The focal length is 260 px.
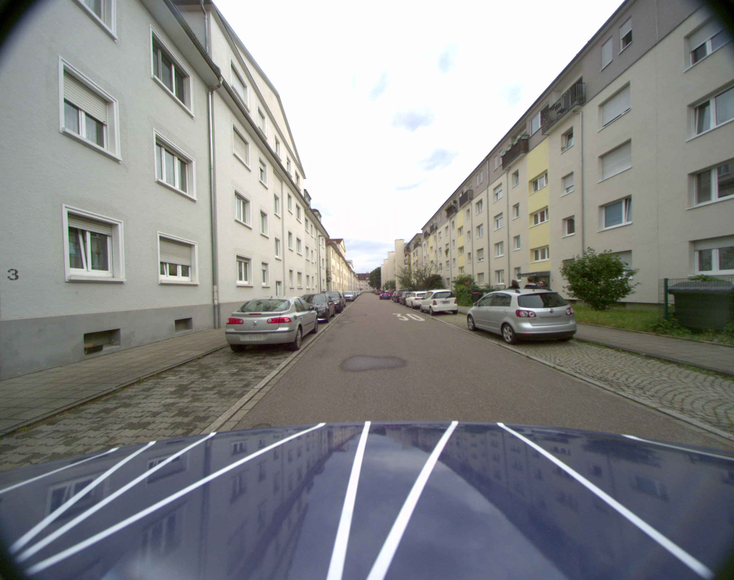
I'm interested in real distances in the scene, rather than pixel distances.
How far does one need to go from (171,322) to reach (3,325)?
374 cm

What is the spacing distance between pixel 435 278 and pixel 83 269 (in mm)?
39831

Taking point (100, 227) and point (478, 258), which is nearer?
point (100, 227)

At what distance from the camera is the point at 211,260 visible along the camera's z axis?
1040cm

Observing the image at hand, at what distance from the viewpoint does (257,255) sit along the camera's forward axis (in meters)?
14.4

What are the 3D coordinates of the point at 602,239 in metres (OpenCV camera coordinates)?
(12.89, -2.96, 14.20)

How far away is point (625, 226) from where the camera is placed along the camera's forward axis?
13.2 metres

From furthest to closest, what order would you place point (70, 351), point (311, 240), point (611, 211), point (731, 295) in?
point (311, 240) > point (611, 211) > point (731, 295) > point (70, 351)

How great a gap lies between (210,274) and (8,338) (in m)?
6.07

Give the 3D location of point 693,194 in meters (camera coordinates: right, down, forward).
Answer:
(13.11, -3.98, 10.39)

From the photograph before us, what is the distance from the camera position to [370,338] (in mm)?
9101

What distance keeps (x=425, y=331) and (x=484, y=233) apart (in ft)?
72.1

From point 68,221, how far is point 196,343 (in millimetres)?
4192

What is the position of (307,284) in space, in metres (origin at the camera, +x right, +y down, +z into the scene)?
(-6.46, -0.91, 27.27)

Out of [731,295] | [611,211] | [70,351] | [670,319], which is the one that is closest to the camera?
[70,351]

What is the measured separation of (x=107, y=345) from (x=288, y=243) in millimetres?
14885

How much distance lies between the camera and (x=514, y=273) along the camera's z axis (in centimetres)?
2280

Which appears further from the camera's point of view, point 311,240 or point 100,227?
point 311,240

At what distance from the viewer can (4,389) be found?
4386 mm

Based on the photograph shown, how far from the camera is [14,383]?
14.8 feet

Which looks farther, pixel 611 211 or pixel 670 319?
pixel 611 211

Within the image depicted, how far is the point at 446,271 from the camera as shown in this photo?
42.1 meters

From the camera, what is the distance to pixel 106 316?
621 cm
